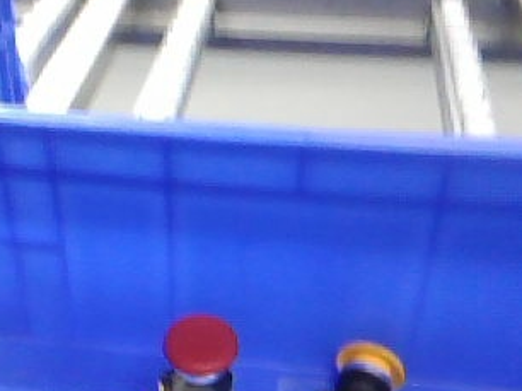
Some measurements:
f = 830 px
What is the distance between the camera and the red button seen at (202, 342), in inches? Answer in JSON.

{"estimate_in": 15.7}

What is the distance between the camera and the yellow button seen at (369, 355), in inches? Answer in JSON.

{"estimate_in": 17.3}

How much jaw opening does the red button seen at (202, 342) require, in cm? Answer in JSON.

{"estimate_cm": 3.6}

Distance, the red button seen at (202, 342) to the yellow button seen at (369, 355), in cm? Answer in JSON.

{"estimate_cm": 9.8}

